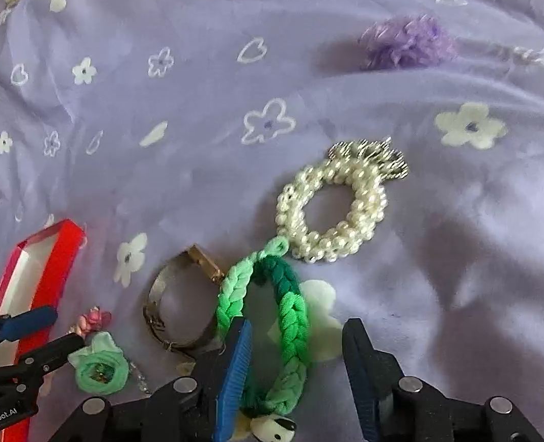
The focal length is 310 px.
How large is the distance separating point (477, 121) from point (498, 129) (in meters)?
0.014

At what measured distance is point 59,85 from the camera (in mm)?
390

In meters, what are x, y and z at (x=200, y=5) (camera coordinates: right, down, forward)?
(-0.102, -0.295, 0.346)

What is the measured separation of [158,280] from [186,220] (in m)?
0.046

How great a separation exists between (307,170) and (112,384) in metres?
0.168

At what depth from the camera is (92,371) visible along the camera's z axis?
0.522 feet

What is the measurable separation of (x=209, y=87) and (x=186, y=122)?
0.057 m

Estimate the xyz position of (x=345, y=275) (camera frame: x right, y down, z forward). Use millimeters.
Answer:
(33, 25, 138)

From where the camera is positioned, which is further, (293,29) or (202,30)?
(202,30)

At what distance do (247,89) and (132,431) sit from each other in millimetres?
280

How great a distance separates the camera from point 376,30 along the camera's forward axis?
21.1cm

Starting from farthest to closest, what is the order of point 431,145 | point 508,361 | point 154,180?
point 154,180 → point 431,145 → point 508,361

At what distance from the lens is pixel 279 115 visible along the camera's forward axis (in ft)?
0.756

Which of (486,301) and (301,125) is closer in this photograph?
(486,301)

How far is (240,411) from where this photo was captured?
0.112m

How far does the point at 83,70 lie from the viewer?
0.388 m

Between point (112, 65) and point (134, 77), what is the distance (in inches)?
2.11

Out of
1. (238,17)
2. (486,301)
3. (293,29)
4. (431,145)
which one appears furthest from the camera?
(238,17)

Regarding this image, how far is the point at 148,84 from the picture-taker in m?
0.381

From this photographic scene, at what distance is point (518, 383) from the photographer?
0.071m

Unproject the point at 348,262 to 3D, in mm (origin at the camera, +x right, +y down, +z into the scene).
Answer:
(35, 19, 141)

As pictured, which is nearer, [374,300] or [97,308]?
[374,300]

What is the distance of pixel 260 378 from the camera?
0.127 meters
